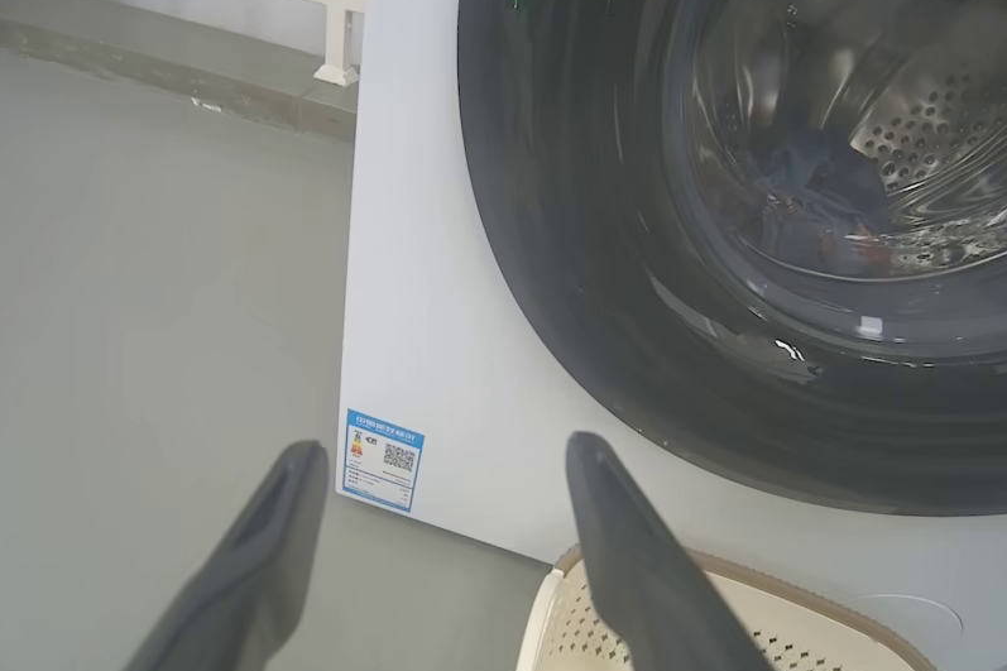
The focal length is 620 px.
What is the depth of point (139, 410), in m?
0.606
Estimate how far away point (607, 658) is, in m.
0.486
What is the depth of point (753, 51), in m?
0.306
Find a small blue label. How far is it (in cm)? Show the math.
Location: (382, 446)
Edges: (346, 454), (417, 468)
Span in pixels = sqrt((417 - 346)^2 + (468 - 454)^2) = 72 px
Real span: about 6.3 cm
Distance = focal length * real span / span in pixels = 620 * 6.3 / 72 = 54.2 cm
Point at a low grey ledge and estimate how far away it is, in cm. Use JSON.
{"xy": [247, 80], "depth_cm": 100.8}
